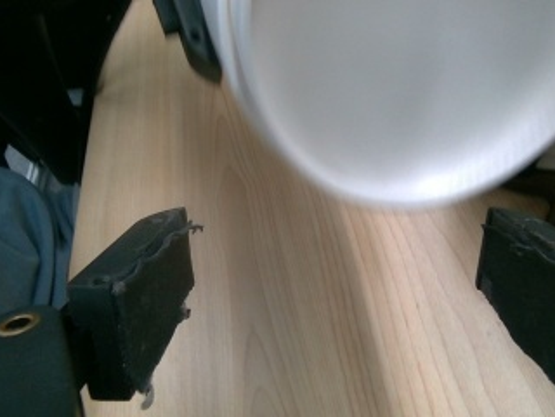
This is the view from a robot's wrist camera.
The camera depth at the surface at (52,52) is 0.37 m.
Comparing how far the surface at (132,72) and the surface at (35,264) are from the camera, the nearer is the surface at (35,264).
The camera is separated from the surface at (21,115) by 0.38 m.
Of the surface at (54,237) and the surface at (467,320), the one farther from the camera is the surface at (54,237).
The depth of the surface at (106,235) is 0.28 m.
